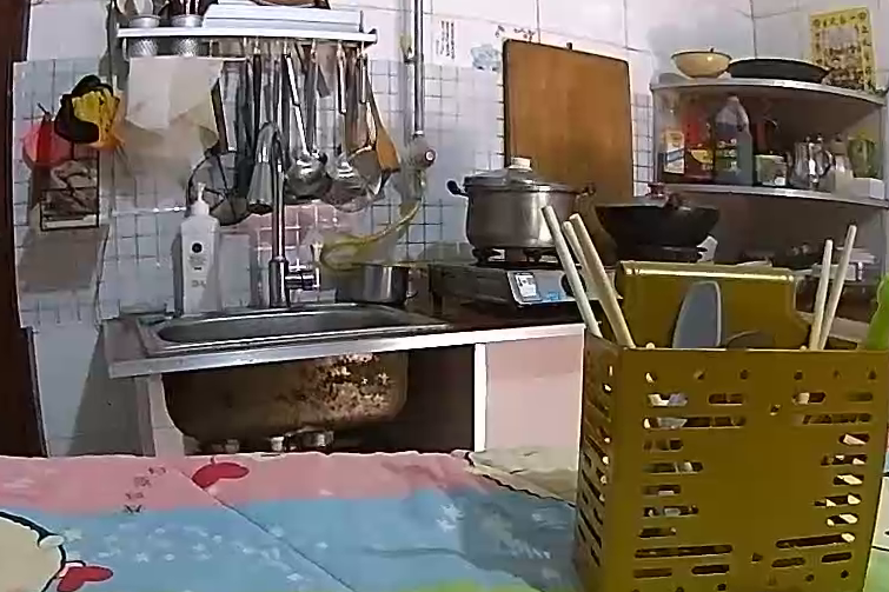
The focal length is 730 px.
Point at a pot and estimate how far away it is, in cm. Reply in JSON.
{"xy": [508, 201], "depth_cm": 146.9}
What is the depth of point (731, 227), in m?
2.219
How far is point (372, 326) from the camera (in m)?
1.350
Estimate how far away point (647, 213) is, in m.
1.616
